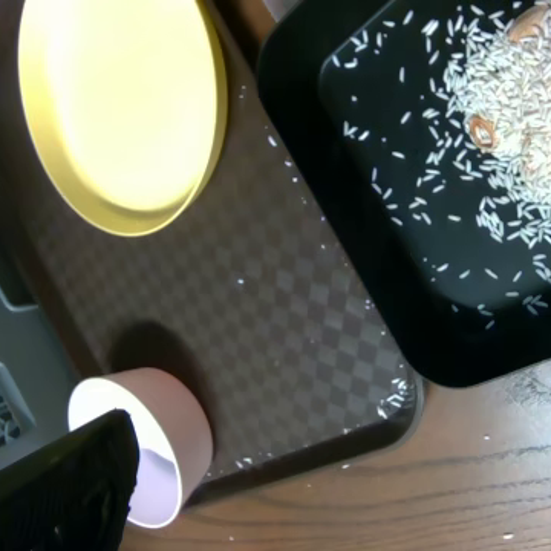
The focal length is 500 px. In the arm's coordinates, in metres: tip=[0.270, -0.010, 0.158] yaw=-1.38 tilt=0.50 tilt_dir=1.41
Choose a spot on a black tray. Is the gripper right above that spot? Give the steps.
Black tray: pixel (459, 354)
Going straight down, the gripper lands at: (514, 266)
Error right in the picture ≈ -0.021 m
Error up in the picture ≈ -0.046 m
Picture right, in the arm's axes = (cos(yaw), sin(yaw)) = (cos(-1.38), sin(-1.38)) = (0.190, -0.982)
Picture up, in the arm's axes = (-sin(yaw), cos(yaw)) = (0.982, 0.190)
Move = error right × picture right + error up × picture up = -0.021 × (0.190, -0.982) + (-0.046) × (0.982, 0.190) = (-0.049, 0.012) m
New position = tip + move = (0.270, -0.010) + (-0.049, 0.012) = (0.221, 0.002) m
Length of the move = √((-0.049)² + 0.012²) = 0.050 m
Lined up (within 0.02 m)? 0.050 ≥ 0.02, so no
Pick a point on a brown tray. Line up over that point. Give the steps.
Brown tray: pixel (222, 300)
Going straight down, the gripper lands at: (514, 266)
Error right in the picture ≈ -0.186 m
Error up in the picture ≈ -0.047 m
Picture right, in the arm's axes = (cos(yaw), sin(yaw)) = (cos(-1.38), sin(-1.38)) = (0.190, -0.982)
Picture up, in the arm's axes = (-sin(yaw), cos(yaw)) = (0.982, 0.190)
Move = error right × picture right + error up × picture up = -0.186 × (0.190, -0.982) + (-0.047) × (0.982, 0.190) = (-0.081, 0.174) m
New position = tip + move = (0.270, -0.010) + (-0.081, 0.174) = (0.189, 0.164) m
Length of the move = √((-0.081)² + 0.174²) = 0.192 m
Already lined up (within 0.02 m)? 0.192 ≥ 0.02, so no
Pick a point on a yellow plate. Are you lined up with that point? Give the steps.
Yellow plate: pixel (123, 78)
Going straight down, the gripper lands at: (514, 266)
Error right in the picture ≈ -0.256 m
Error up in the picture ≈ 0.097 m
Picture right, in the arm's axes = (cos(yaw), sin(yaw)) = (cos(-1.38), sin(-1.38)) = (0.190, -0.982)
Picture up, in the arm's axes = (-sin(yaw), cos(yaw)) = (0.982, 0.190)
Move = error right × picture right + error up × picture up = -0.256 × (0.190, -0.982) + 0.097 × (0.982, 0.190) = (0.047, 0.270) m
New position = tip + move = (0.270, -0.010) + (0.047, 0.270) = (0.317, 0.260) m
Length of the move = √(0.047² + 0.270²) = 0.274 m
Lined up (within 0.02 m)? 0.274 ≥ 0.02, so no
